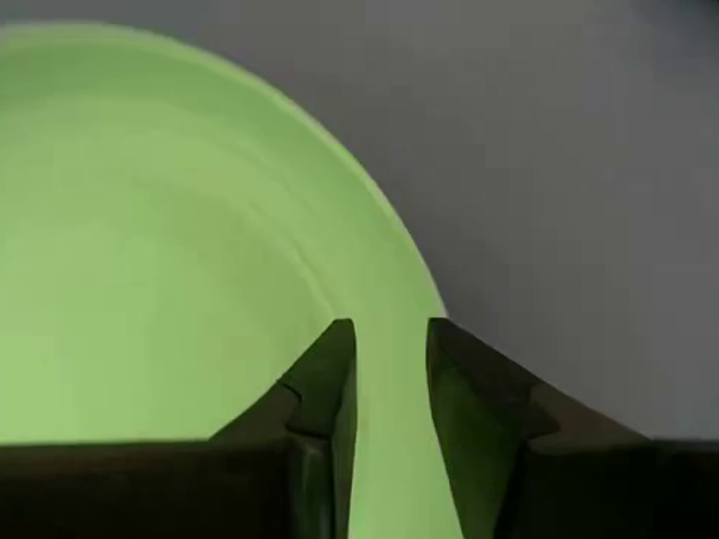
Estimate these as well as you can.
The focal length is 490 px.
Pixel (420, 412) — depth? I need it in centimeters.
15.3 cm

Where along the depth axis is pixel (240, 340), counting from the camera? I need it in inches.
6.2 in

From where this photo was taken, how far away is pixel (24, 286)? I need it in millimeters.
160 mm

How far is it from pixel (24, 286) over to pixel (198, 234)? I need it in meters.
0.064 m

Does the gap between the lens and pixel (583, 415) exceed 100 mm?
no

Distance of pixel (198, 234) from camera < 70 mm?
no

